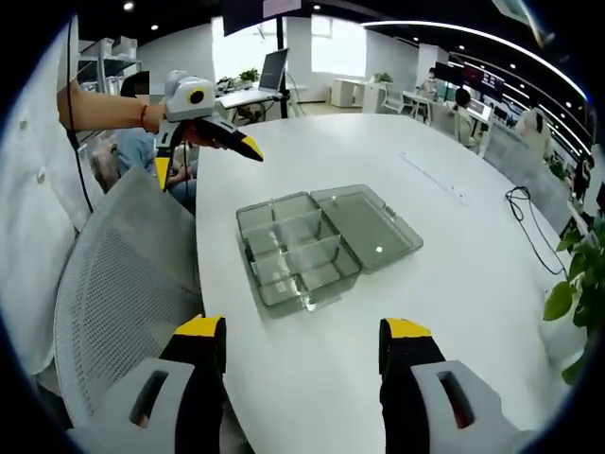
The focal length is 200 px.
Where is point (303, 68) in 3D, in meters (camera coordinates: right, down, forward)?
(0.013, -3.951, 3.677)

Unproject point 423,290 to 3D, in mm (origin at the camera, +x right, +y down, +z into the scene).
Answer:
(168, 83, 233)

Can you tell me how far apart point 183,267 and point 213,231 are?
0.080m

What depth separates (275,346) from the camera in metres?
0.194

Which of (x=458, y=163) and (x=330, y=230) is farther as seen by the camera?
(x=458, y=163)

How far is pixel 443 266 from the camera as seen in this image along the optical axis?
259 millimetres

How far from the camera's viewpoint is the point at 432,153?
0.572 m

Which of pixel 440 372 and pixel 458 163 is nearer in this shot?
pixel 440 372

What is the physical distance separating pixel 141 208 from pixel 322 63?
543.5 centimetres

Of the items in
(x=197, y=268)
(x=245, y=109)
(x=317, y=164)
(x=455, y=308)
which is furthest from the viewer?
(x=245, y=109)

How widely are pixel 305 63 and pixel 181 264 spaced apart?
17.376ft

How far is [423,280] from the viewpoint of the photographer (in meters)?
0.244

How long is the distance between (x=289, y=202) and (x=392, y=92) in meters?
3.676

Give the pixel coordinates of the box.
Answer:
(302,246)

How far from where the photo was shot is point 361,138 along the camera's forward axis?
0.611 meters

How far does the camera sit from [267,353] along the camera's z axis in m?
0.188

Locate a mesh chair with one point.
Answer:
(124,294)

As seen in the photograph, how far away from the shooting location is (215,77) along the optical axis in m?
3.241

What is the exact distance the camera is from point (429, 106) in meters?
1.508
